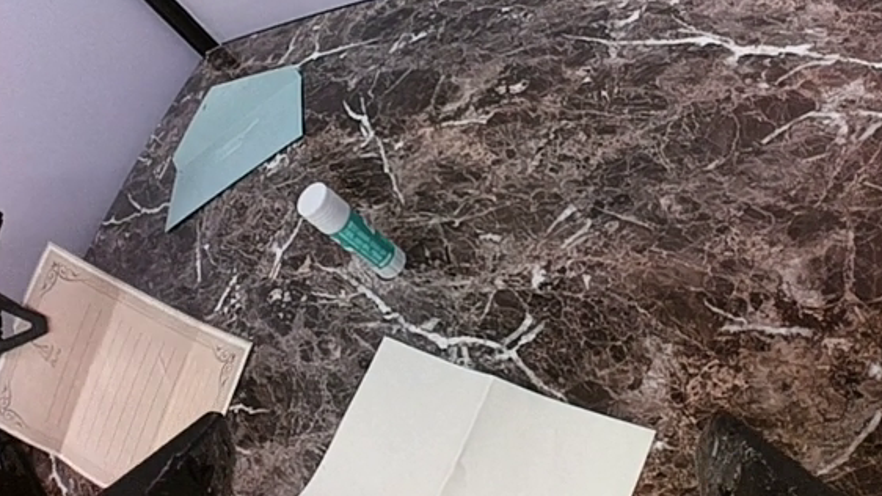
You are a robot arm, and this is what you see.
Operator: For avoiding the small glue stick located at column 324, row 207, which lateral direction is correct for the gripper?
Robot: right
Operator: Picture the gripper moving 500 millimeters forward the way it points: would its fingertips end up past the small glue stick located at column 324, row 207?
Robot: yes
